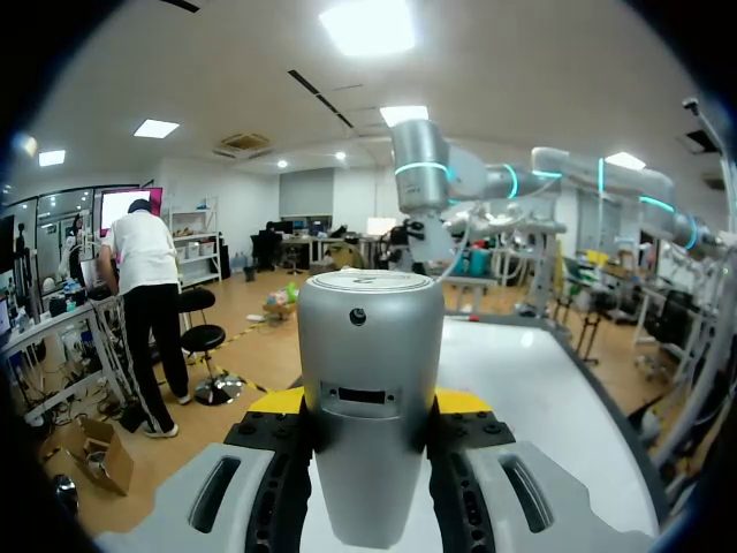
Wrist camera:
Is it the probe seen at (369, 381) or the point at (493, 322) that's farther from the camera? point at (493, 322)
